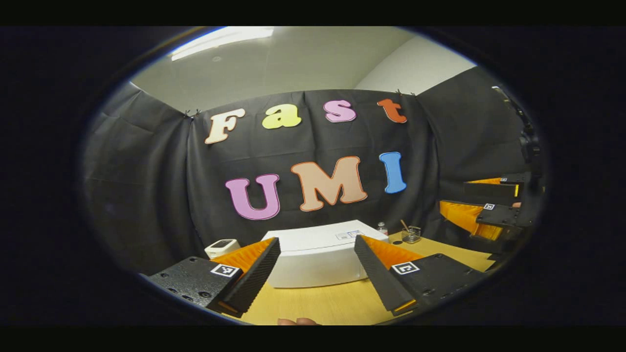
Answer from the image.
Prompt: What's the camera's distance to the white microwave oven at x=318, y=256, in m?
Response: 0.378

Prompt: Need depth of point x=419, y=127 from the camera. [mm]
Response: 759

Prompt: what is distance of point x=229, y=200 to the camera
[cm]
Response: 68.1

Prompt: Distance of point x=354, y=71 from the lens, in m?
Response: 1.537

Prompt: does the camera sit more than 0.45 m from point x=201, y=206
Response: yes

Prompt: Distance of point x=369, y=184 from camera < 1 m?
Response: yes

